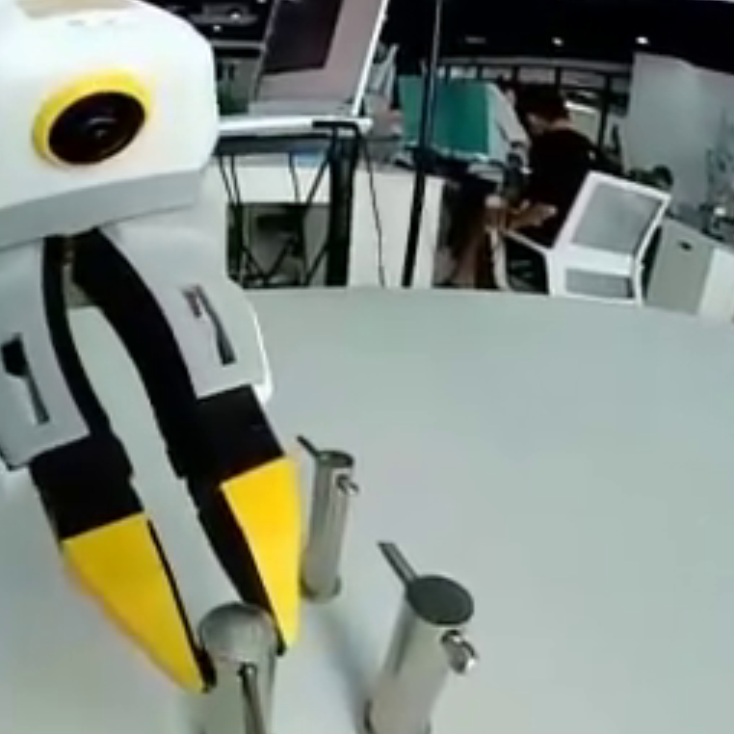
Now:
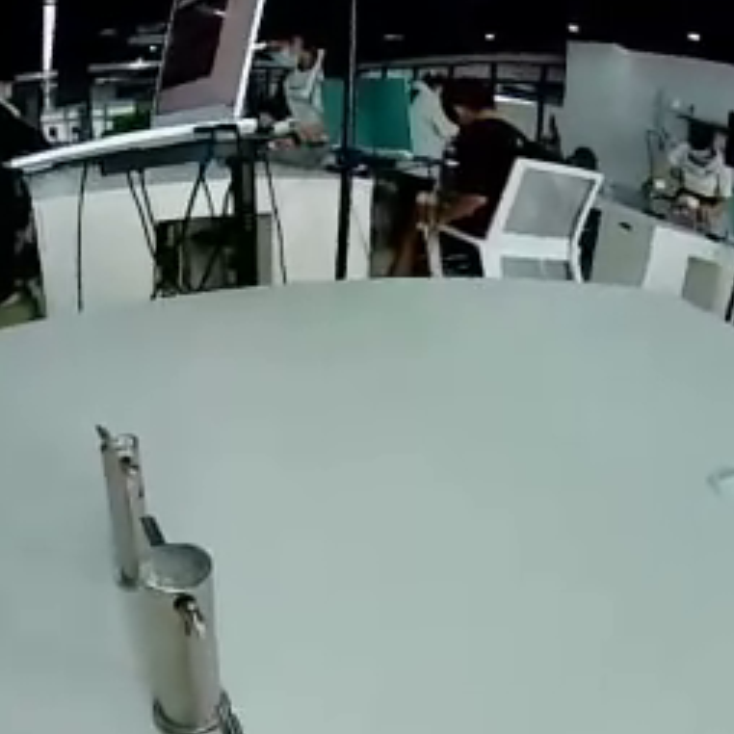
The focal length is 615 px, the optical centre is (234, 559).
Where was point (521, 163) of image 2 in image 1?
[594, 177]
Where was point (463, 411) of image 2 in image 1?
[584, 442]
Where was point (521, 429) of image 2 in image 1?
[636, 465]
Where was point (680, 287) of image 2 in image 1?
out of view
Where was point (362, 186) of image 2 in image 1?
[434, 185]
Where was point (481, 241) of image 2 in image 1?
[547, 250]
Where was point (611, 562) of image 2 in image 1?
[722, 605]
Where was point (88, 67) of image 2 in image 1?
hidden
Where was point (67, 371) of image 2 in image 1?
hidden
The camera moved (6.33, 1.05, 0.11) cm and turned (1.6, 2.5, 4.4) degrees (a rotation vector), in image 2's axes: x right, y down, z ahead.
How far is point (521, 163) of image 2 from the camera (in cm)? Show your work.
Match in image 1: (594, 177)
Lens distortion: too large to triangulate
Depth by eye ≈ 144.9 cm
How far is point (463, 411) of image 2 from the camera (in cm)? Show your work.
Match in image 1: (584, 442)
Lens distortion: too large to triangulate
Depth by eye ≈ 36.7 cm
